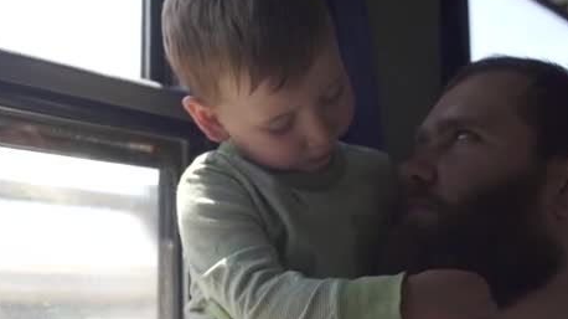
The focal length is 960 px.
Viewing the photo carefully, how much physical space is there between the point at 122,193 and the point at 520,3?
1532 millimetres

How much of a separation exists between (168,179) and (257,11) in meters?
0.40

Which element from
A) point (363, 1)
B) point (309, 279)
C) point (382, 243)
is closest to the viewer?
point (309, 279)

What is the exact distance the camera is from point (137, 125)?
3.88 ft

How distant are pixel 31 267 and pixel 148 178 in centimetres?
21

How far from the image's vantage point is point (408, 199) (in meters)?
1.10

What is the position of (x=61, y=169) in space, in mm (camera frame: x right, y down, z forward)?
(-267, 12, 1148)

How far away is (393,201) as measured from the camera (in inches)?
43.3

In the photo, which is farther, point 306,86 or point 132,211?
point 132,211

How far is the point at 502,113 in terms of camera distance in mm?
1206

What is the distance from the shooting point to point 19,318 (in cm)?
109

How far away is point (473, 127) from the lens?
120 centimetres

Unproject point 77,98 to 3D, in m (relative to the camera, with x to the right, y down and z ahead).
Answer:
(-0.24, -0.07, 1.10)

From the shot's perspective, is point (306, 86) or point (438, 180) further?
point (438, 180)

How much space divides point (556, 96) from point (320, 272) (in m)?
0.44

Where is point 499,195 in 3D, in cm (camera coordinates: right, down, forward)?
(26, 4, 117)

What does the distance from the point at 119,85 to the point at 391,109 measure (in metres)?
0.56

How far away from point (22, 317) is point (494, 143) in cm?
60

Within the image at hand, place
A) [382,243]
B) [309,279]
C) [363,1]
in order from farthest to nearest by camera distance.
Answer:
[363,1]
[382,243]
[309,279]

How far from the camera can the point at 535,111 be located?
1.21 metres

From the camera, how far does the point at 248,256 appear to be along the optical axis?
0.89m

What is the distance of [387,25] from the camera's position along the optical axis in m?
1.59

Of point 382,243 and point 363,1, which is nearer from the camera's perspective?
point 382,243
